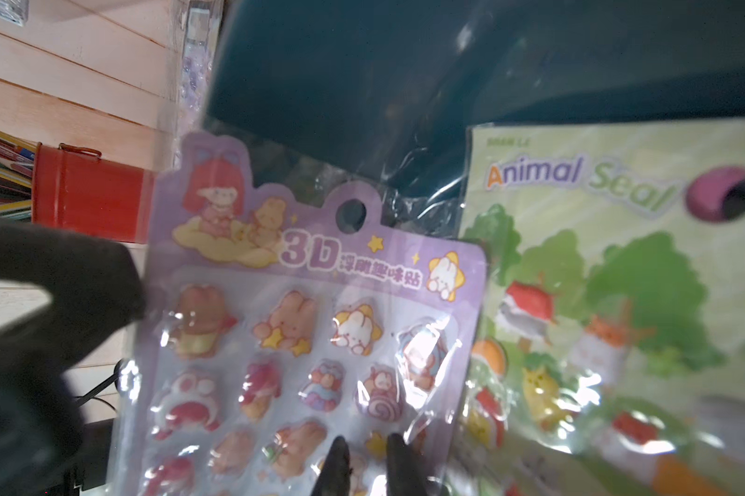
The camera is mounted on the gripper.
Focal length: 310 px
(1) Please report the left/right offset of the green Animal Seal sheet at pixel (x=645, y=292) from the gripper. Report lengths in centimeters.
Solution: Right by 5.2 centimeters.
